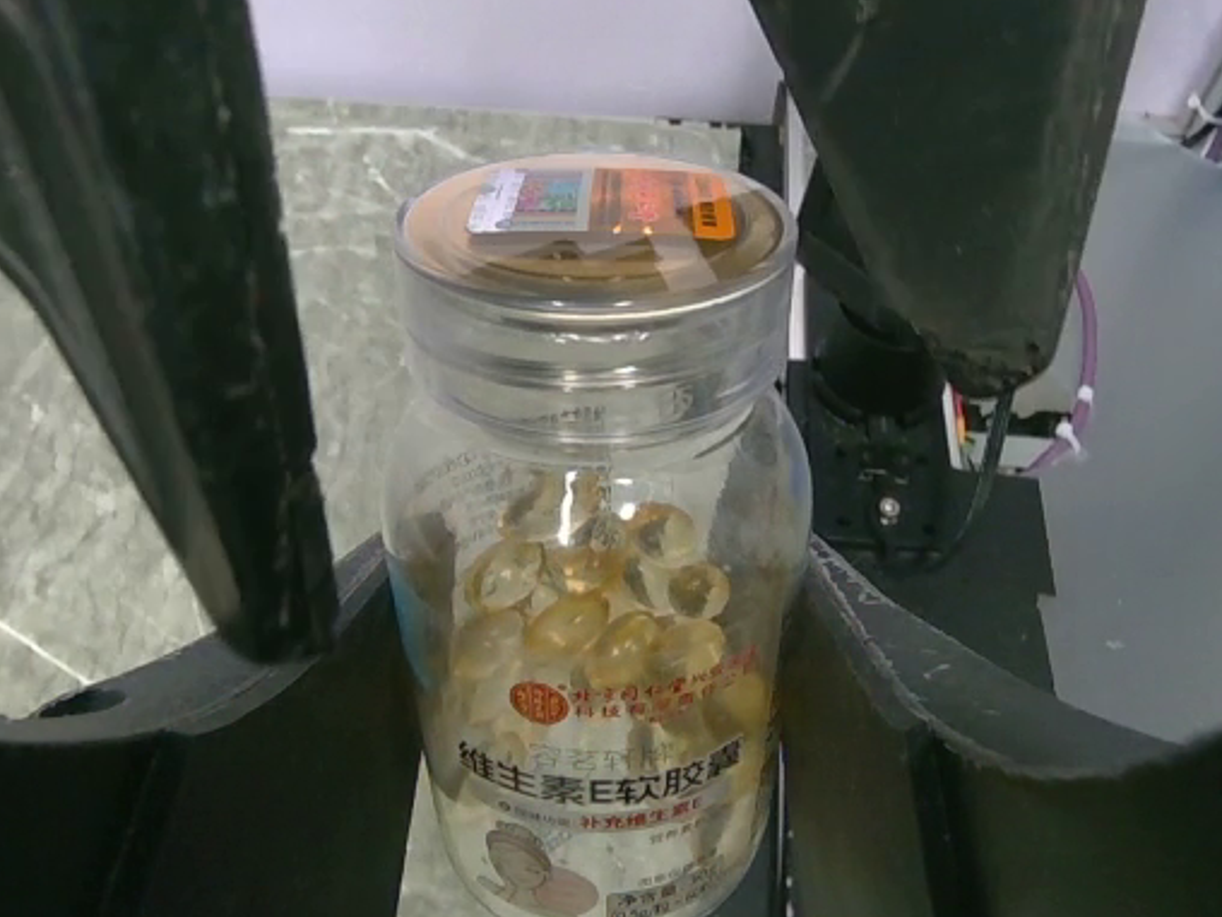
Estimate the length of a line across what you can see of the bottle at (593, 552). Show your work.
Real span ≈ 4.7 cm
Endpoints: (388, 552), (804, 552)
Span in the image = 804 - 388 = 416 px
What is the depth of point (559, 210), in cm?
9.3
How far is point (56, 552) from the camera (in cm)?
43.5
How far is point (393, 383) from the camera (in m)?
0.50
